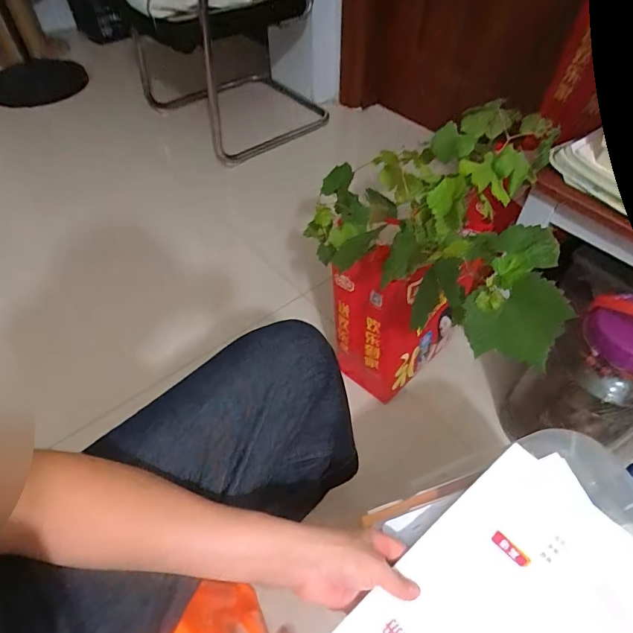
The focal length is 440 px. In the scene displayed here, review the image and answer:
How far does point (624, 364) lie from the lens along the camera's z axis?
641 mm

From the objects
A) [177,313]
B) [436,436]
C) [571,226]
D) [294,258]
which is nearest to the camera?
[571,226]

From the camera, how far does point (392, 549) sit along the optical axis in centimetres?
42.0

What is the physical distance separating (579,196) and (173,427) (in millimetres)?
686

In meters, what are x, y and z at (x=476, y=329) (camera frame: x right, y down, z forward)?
(0.162, 0.013, 0.442)

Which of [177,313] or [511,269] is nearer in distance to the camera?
[511,269]

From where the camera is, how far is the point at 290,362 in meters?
0.448

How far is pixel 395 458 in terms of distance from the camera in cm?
86.0

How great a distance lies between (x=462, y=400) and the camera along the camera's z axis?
34.28 inches

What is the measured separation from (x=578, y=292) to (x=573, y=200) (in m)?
0.292

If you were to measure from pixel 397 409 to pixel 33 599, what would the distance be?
27.80 inches

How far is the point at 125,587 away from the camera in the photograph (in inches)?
14.34

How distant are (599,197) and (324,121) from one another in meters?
1.042

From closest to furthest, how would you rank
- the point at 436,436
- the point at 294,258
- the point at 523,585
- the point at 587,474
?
the point at 523,585
the point at 587,474
the point at 436,436
the point at 294,258

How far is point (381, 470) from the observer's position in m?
0.855

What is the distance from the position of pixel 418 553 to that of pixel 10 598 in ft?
1.106

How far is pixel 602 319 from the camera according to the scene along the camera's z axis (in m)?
0.640

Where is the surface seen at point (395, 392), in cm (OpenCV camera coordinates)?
(16.8, 16.2, 92.5)

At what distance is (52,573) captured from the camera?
0.336 meters

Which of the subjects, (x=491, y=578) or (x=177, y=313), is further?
(x=177, y=313)

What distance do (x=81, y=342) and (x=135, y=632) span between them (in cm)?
161.0

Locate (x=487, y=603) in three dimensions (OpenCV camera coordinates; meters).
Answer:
(0.158, 0.265, 0.404)

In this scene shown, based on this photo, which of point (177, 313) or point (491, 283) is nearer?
point (491, 283)
